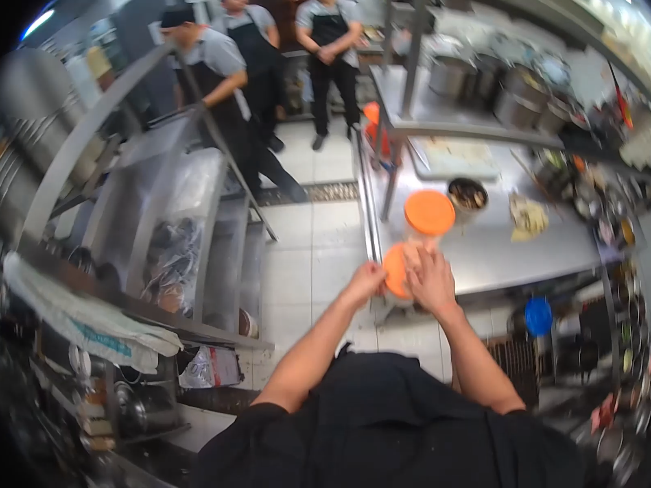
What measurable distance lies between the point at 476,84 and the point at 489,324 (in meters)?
1.510

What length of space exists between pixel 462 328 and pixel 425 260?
186mm

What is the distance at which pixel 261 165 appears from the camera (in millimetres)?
2032

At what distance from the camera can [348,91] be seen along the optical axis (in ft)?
5.786

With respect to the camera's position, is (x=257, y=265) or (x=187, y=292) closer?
(x=187, y=292)

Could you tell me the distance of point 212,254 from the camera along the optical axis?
1312mm

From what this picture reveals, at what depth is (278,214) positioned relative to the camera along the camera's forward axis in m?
1.914

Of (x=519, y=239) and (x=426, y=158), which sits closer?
(x=519, y=239)

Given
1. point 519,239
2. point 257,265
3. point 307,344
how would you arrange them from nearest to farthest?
point 307,344 → point 519,239 → point 257,265

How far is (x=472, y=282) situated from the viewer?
0.724 metres

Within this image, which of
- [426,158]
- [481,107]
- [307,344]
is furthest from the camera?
[426,158]

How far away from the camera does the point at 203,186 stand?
0.901m

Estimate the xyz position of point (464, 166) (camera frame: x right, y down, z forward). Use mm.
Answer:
(529, -305, 826)

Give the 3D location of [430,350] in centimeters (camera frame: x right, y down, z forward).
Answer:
(61.0, 63.0, 128.7)

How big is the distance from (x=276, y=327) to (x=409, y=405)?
4.237ft

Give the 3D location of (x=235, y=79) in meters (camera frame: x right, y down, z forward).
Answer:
(-0.469, -0.817, 0.992)

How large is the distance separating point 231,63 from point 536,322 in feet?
7.567

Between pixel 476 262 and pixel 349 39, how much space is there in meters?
1.600

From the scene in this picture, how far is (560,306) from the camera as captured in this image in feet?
3.705

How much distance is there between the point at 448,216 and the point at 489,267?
30.0cm

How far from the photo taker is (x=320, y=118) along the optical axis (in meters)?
2.094

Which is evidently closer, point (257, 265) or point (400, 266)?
point (400, 266)

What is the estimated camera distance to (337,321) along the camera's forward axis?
1.612 ft
